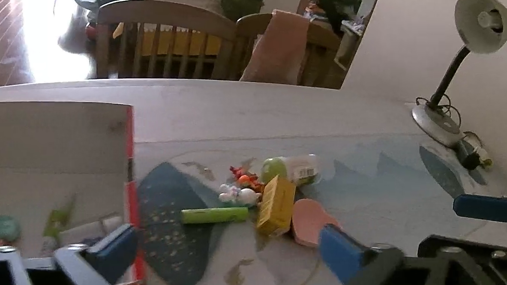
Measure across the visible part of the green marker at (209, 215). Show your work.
Real size ≈ 8.3 cm
Edges: (181, 217), (249, 214)
Apparent size = √((249 − 181)² + (217 − 214)²) = 68 px
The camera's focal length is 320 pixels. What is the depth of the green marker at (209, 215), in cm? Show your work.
Depth = focal length × real size ÷ apparent size = 320 × 8.3 ÷ 68 = 39.1 cm
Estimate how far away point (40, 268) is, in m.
0.083
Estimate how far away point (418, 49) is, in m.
1.018
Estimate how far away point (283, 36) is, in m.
1.113
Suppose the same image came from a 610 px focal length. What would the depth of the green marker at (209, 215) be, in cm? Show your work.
Depth = focal length × real size ÷ apparent size = 610 × 8.3 ÷ 68 = 74.5 cm
